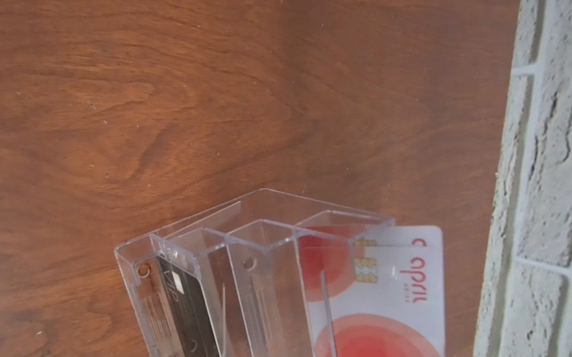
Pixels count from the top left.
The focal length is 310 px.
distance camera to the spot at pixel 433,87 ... 30.9 centimetres.
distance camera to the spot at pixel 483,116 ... 36.1 centimetres.
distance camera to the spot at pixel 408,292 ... 14.3 centimetres.
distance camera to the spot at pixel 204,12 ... 18.0 centimetres.
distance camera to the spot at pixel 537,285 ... 37.6 centimetres.
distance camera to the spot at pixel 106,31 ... 15.1 centimetres.
